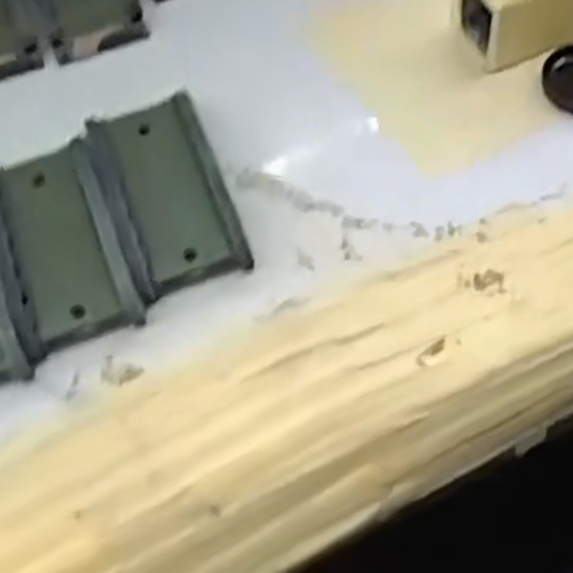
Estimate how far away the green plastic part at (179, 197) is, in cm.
36.3
